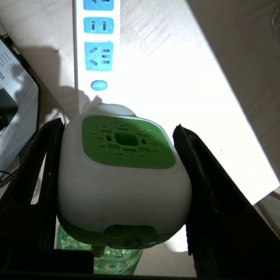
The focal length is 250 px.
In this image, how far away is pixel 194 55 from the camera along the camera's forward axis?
36.0 cm

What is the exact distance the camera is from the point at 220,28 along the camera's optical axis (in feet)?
1.194

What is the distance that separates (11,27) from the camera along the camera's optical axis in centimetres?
28.9

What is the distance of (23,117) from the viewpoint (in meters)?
0.824

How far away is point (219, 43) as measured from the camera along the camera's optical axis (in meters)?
0.368

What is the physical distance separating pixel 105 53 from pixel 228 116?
0.683ft

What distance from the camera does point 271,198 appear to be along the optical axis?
1.521ft

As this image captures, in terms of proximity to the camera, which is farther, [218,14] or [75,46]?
[218,14]

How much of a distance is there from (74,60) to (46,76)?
0.135 ft

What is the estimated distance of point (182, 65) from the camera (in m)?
0.358

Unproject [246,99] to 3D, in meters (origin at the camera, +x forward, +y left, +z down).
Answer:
(0.398, -0.153, -0.060)

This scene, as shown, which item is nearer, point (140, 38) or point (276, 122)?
point (140, 38)

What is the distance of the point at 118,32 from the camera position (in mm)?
298

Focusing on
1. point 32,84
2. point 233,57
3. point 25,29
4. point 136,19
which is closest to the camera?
point 25,29

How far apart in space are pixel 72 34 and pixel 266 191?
38.3 centimetres

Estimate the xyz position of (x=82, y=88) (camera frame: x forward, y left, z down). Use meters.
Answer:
(0.296, 0.070, -0.062)

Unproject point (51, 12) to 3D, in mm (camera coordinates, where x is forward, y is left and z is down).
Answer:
(295, 108, -157)

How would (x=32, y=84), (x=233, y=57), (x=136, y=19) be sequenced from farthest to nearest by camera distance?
1. (x=32, y=84)
2. (x=233, y=57)
3. (x=136, y=19)

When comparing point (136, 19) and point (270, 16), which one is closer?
point (136, 19)

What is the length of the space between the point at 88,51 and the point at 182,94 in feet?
0.481

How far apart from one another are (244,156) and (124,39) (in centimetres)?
25.4

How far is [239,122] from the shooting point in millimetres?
402

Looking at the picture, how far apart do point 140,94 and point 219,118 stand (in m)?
0.127
